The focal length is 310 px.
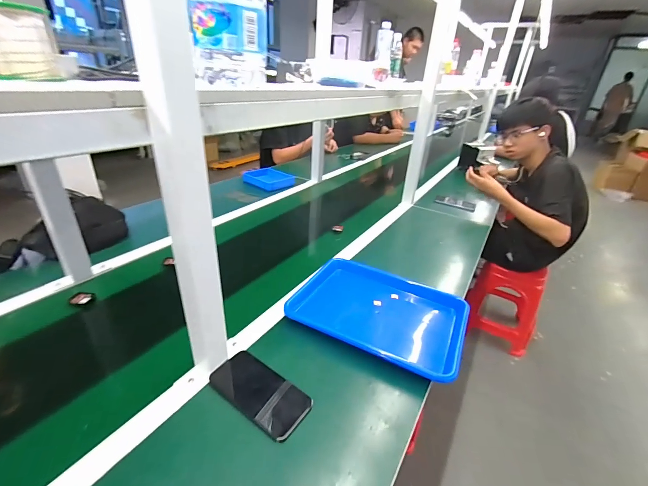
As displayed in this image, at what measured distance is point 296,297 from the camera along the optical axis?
63.4 cm

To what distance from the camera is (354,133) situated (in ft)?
6.868

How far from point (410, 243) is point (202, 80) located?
0.957 metres

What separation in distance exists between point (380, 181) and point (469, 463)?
170.5cm

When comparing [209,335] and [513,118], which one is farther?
[513,118]

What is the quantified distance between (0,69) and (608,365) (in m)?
2.111

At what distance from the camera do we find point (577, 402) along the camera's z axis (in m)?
1.106

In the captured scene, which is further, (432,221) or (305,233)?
(305,233)

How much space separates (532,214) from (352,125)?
128.1cm

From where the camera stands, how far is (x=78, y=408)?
43.8 cm

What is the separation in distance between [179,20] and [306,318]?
0.489 meters

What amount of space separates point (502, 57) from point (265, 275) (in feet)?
8.060

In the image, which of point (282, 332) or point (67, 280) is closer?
point (282, 332)

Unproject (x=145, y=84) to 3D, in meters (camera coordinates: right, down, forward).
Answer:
(-0.182, -0.162, 0.320)

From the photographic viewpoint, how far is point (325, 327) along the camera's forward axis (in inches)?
23.69

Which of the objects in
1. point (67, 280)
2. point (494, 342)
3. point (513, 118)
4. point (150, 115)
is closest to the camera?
point (150, 115)

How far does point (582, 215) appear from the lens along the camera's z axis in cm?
115.6

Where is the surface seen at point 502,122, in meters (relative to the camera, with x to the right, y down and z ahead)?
(0.698, -0.472, 1.229)

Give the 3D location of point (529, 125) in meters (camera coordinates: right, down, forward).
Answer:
(0.767, -0.439, 1.172)

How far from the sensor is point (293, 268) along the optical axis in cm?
89.7

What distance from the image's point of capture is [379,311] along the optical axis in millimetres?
657

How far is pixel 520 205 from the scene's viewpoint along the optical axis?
3.669ft

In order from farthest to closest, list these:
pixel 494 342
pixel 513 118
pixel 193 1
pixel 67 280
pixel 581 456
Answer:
pixel 494 342 → pixel 513 118 → pixel 581 456 → pixel 67 280 → pixel 193 1
